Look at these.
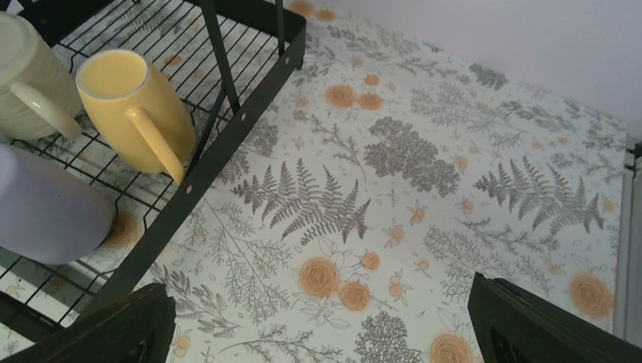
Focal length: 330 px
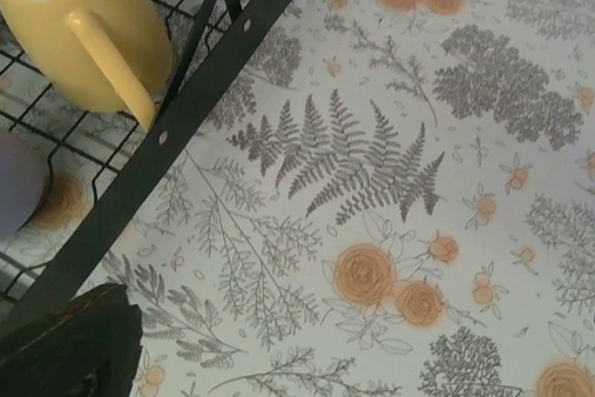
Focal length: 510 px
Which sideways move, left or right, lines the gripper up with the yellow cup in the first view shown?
Left
